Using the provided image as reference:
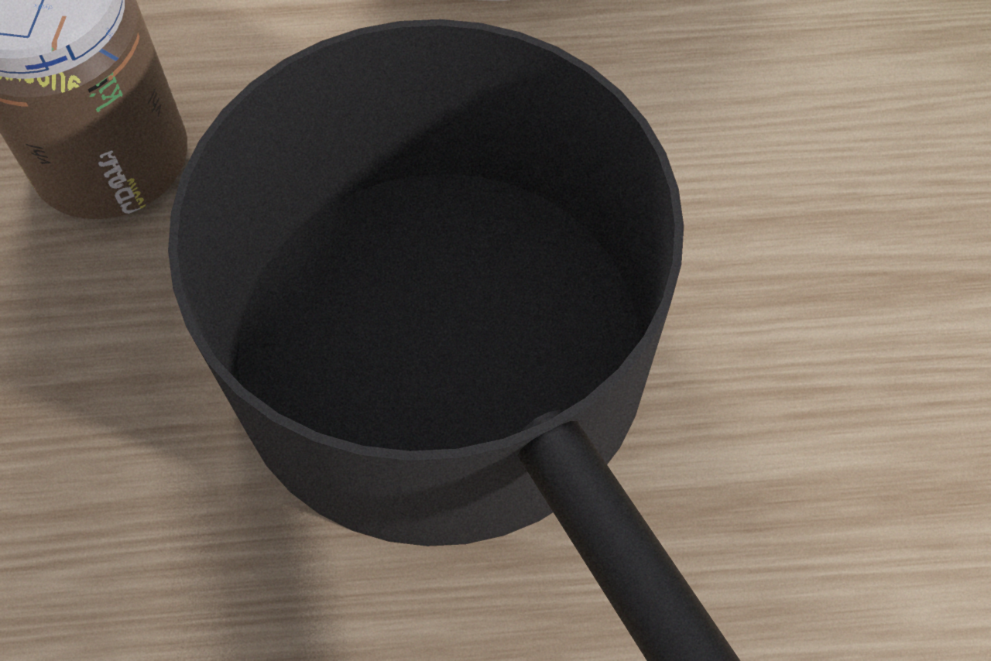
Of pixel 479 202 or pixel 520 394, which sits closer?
pixel 520 394

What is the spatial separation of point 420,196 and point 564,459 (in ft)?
0.613

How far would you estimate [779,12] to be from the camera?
1.880ft

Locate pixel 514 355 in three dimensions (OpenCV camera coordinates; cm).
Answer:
(0.7, 1.0, 49.0)

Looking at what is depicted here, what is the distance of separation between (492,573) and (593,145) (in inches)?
6.43

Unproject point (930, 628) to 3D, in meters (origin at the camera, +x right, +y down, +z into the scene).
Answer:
(0.155, 0.106, 0.445)

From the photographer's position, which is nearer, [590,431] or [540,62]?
[590,431]

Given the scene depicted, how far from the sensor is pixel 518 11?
574 millimetres

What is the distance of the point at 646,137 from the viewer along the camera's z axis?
428mm

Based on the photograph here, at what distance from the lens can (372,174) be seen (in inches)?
20.46

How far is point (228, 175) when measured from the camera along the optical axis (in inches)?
17.70

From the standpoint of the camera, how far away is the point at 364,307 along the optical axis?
1.641 ft

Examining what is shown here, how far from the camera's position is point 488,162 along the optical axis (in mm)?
518

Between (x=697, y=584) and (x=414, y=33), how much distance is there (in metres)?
0.225

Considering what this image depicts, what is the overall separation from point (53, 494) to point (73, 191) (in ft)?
0.397

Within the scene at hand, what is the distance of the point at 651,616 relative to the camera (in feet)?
1.120
